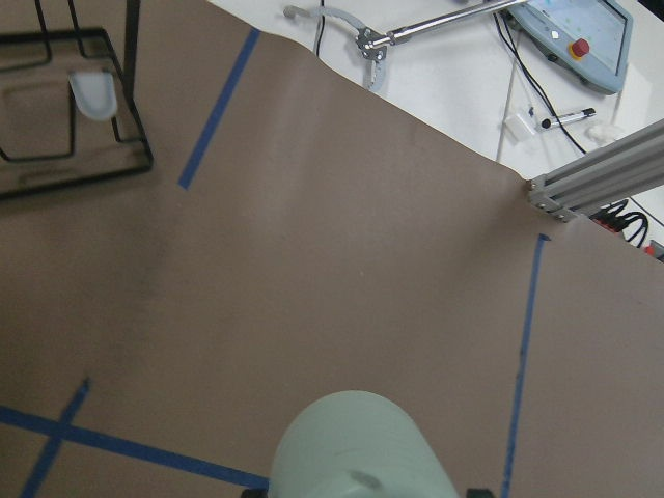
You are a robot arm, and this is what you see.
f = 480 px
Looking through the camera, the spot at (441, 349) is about 0.529 m away.
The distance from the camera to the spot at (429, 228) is 0.560 m.
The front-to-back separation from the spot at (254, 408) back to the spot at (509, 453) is 0.121 m.
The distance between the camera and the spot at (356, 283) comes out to 0.492 m.
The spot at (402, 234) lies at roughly 0.542 m from the camera.
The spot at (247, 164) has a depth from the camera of 0.425 m.
